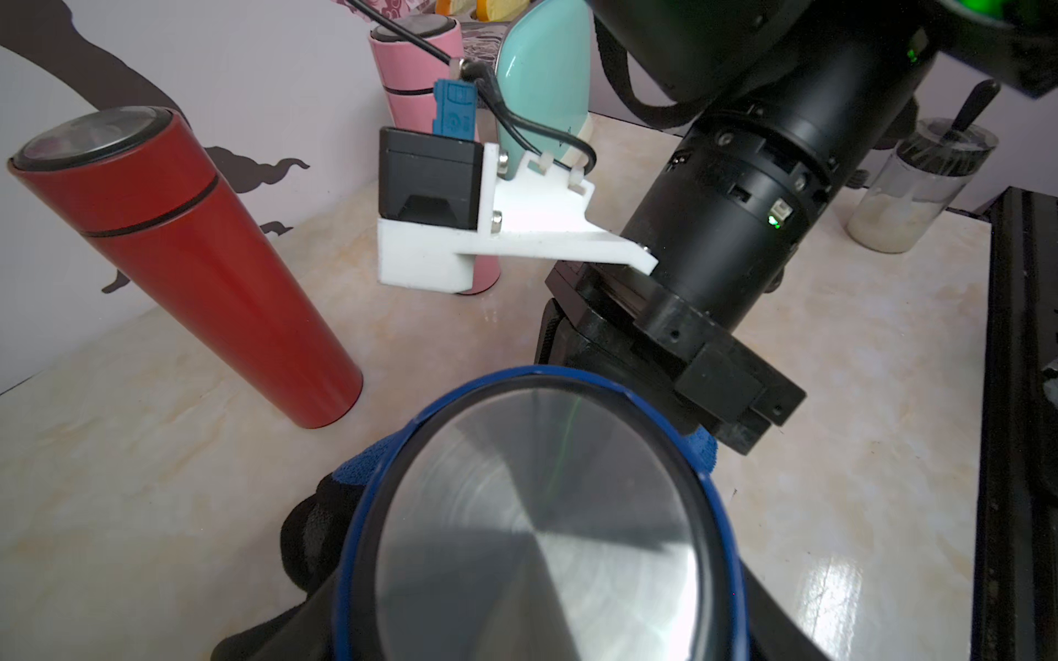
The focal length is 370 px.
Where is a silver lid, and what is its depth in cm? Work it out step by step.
Pixel: (538, 554)
Endpoints: (383, 524), (691, 524)
Apparent size = 691 - 383 = 308 px
True size ≈ 5.5 cm
Depth = focal length · true size / apparent size = 370 · 5.5 / 308 = 6.6 cm
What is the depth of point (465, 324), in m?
0.372
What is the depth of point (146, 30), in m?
0.354
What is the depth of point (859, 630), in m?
0.213
